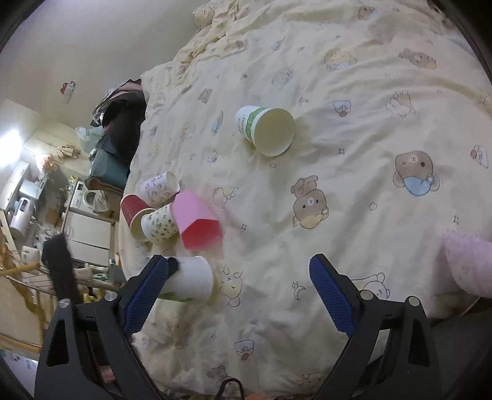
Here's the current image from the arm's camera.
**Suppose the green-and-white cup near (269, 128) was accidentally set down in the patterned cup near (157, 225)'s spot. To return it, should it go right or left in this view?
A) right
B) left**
A)

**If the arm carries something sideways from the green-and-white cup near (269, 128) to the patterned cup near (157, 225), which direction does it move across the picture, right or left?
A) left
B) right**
A)

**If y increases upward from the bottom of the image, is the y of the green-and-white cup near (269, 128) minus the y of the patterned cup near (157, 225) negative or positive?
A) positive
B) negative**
A)

